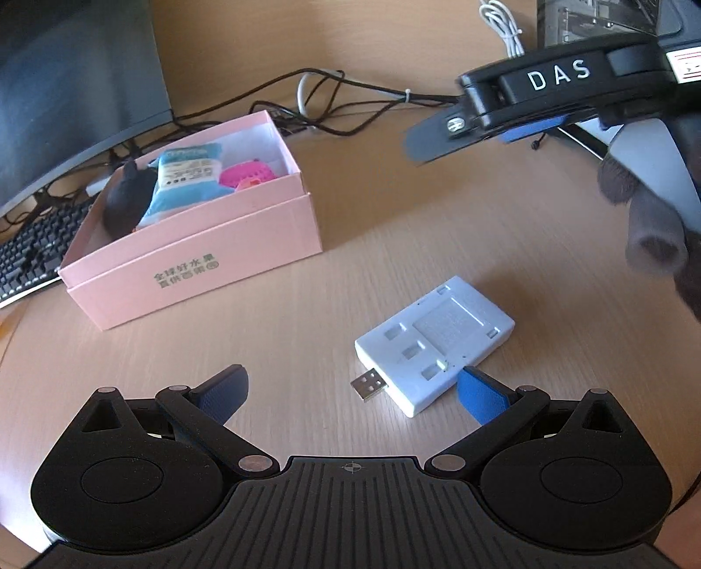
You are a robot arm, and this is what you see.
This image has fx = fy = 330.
Q: Could you estimate how far the surface at column 378, row 345 is from the camera?
A: 17 cm
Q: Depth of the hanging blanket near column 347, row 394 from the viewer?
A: not visible
Q: Need depth of the surface at column 351, row 223 from the camera.
A: 27 cm
Q: Where in the image can you see the blue packet?
A: column 184, row 181
Q: Locate a desk and estimate the distance from the camera (cm).
A: column 438, row 227, 26 cm
